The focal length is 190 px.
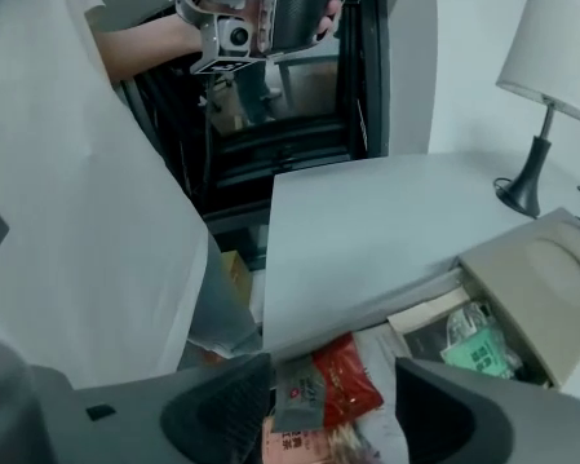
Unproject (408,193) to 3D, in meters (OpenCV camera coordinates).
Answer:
(0.206, -0.075, 0.304)

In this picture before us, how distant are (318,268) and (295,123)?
125.8 cm

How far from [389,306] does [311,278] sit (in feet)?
0.353

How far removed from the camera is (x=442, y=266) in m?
0.176

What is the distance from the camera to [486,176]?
30.8cm

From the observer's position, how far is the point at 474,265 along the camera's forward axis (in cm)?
9.9

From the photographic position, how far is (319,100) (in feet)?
3.802

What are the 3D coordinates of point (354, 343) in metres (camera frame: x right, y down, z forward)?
(0.043, 0.077, 0.115)

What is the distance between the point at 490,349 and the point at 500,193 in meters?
0.350

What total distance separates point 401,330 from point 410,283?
8.5 centimetres

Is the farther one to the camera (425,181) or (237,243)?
(237,243)

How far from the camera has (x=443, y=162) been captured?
1.264 ft

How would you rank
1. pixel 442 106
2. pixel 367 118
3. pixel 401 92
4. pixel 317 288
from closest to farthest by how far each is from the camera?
pixel 317 288 → pixel 442 106 → pixel 401 92 → pixel 367 118

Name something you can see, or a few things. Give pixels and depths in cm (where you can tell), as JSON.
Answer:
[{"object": "small packets", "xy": [315, 446]}, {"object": "green packet", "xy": [478, 353], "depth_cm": 7.4}]

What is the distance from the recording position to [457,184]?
30.1cm

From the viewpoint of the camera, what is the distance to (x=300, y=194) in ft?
1.236

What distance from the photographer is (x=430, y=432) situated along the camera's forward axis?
35mm
